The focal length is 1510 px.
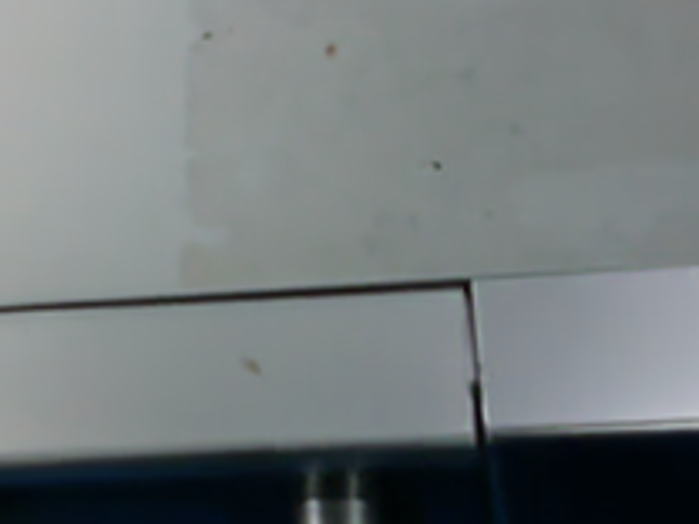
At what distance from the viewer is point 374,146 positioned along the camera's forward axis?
0.23 metres

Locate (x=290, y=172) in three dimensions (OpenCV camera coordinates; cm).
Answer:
(-0.9, -1.3, 22.6)

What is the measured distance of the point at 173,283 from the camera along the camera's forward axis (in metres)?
0.22

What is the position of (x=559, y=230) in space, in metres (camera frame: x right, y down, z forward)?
(0.030, -0.005, 0.218)

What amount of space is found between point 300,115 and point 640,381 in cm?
6.5

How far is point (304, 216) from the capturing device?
0.22 metres

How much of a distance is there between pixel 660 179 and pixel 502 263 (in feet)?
0.09

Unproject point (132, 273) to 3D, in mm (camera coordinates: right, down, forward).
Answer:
(-32, 2, 223)

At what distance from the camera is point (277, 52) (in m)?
0.23

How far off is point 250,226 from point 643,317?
0.06 metres

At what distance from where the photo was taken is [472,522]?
0.798 feet

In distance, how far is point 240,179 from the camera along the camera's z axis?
227 mm

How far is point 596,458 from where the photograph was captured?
213mm

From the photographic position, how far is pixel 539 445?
0.21 m

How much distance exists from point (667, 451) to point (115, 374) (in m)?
0.08

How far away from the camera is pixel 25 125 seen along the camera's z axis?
23.5 cm

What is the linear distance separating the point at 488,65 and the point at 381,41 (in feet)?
0.06

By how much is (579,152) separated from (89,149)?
74mm
